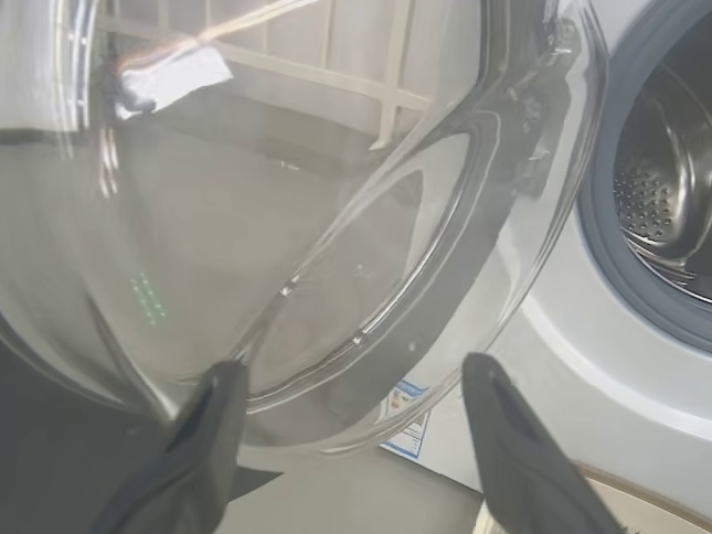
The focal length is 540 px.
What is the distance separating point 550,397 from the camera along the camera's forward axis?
1.711ft

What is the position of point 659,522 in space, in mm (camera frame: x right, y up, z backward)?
(293, -247, -512)

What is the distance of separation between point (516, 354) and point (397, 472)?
9.42 inches

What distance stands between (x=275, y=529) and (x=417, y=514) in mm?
158

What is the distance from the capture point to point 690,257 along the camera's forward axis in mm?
695

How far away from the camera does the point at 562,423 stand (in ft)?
1.728

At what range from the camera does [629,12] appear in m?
0.367

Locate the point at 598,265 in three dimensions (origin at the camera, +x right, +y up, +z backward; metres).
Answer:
(0.208, 0.001, -0.462)

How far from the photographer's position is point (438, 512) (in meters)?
0.614

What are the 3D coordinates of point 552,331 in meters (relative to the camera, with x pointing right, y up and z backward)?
(0.182, -0.060, -0.501)

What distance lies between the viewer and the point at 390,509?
61.1cm

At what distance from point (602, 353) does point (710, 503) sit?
0.179 meters

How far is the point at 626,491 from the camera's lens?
1.703 ft

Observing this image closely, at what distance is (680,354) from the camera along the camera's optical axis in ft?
1.528

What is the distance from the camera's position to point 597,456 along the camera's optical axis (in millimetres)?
528
